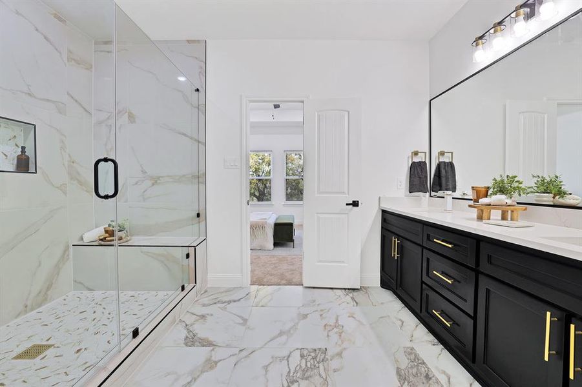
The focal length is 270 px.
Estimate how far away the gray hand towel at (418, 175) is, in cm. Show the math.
Edges: (417, 160), (418, 193)
True size ≈ 34.9 cm
Size in the image = √((418 − 417)² + (193 − 160)²) = 33 px
Depth = focal length × true size / size in the image = 270 × 34.9 / 33 = 285.5 cm
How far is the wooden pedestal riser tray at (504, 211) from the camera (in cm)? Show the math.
Edges: (468, 206), (526, 208)
True size ≈ 39.3 cm
Size in the image = √((526 − 468)² + (208 − 206)²) = 58 px
Depth = focal length × true size / size in the image = 270 × 39.3 / 58 = 182.9 cm
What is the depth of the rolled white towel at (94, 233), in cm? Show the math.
Edges: (82, 238), (104, 232)
True size ≈ 16.0 cm
Size in the image = √((104 − 82)² + (238 − 232)²) = 23 px
Depth = focal length × true size / size in the image = 270 × 16.0 / 23 = 187.8 cm
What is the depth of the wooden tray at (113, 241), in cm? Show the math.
Edges: (97, 242), (130, 240)
True size ≈ 23.3 cm
Size in the image = √((130 − 97)² + (242 − 240)²) = 33 px
Depth = focal length × true size / size in the image = 270 × 23.3 / 33 = 190.6 cm
